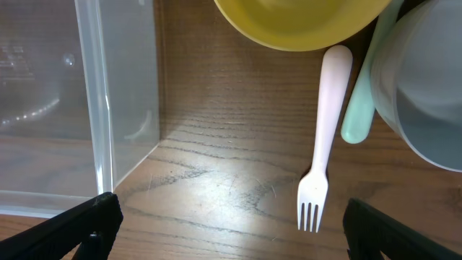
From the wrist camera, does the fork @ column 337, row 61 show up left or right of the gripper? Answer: right
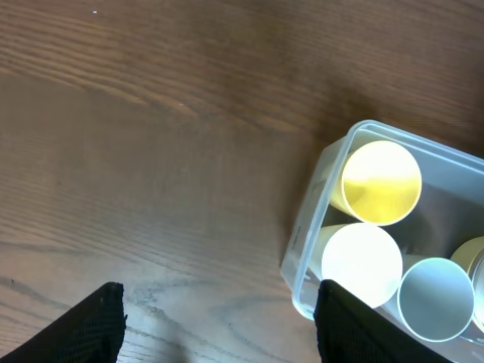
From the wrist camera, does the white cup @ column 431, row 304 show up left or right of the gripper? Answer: right
